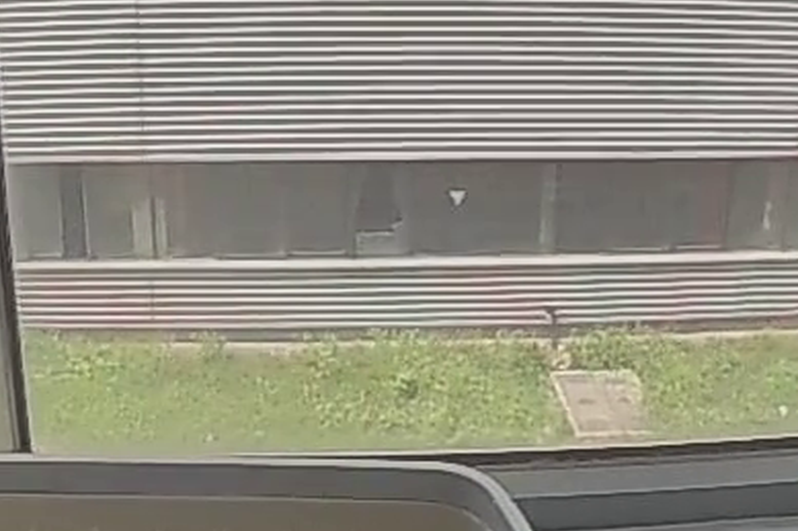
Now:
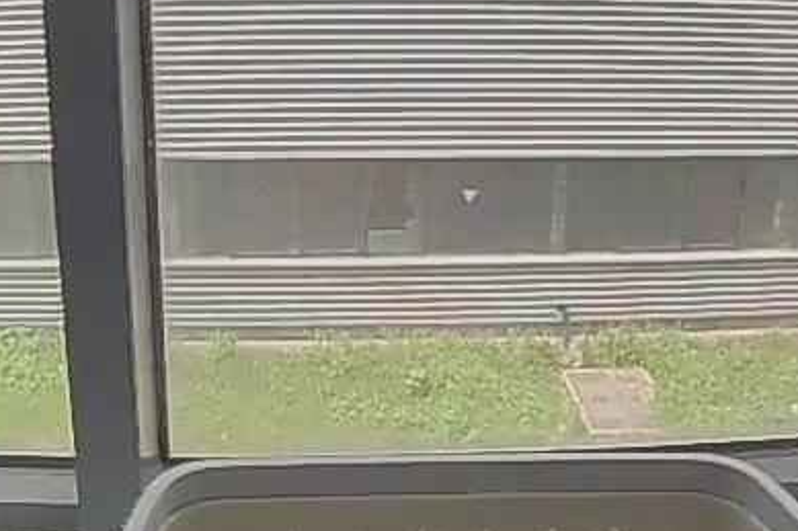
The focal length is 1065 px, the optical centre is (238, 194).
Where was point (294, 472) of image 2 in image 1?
[60, 468]
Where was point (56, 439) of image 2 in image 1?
out of view
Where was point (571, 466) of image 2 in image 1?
[306, 472]
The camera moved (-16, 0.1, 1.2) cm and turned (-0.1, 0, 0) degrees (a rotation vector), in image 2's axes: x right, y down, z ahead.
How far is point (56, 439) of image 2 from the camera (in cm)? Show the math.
In image 1: out of view, so can't triangulate
Estimated depth ≈ 117.3 cm
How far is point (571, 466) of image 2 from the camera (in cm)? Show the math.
In image 1: (306, 472)
Lens distortion: too large to triangulate
Estimated depth ≈ 61.5 cm
